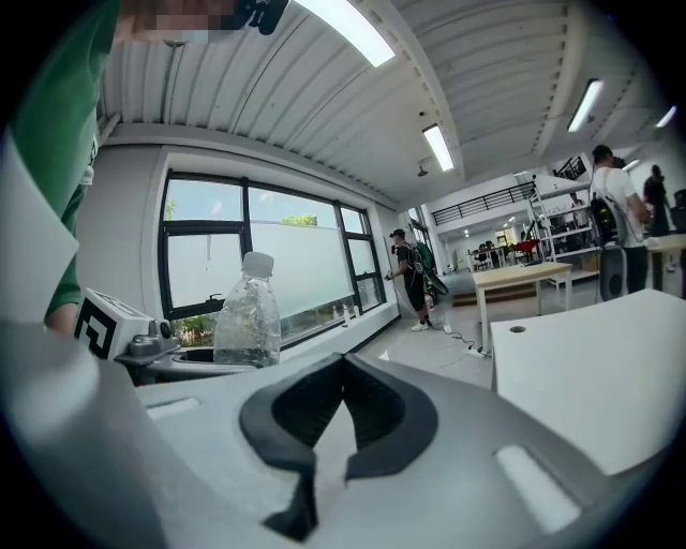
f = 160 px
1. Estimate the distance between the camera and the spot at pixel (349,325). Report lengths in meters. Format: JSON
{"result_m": 2.32}
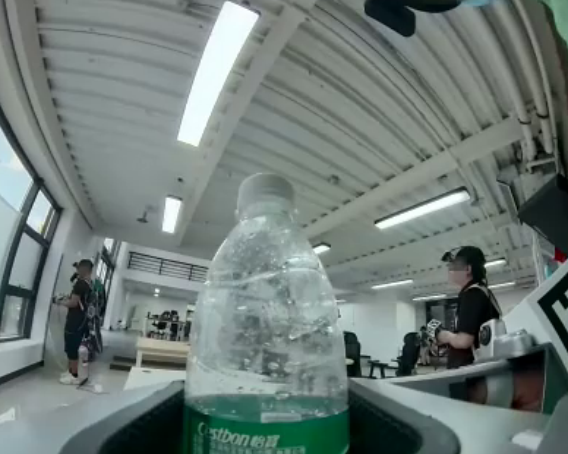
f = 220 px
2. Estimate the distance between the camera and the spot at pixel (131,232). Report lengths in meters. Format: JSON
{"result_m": 4.15}
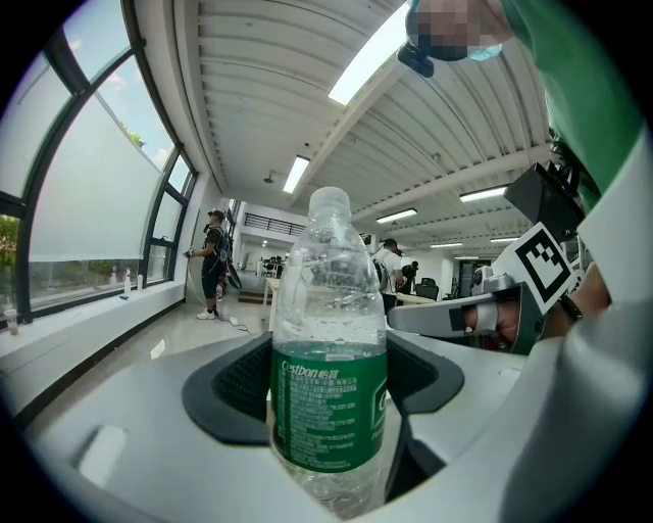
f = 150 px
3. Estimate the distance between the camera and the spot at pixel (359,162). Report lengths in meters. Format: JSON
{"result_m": 2.31}
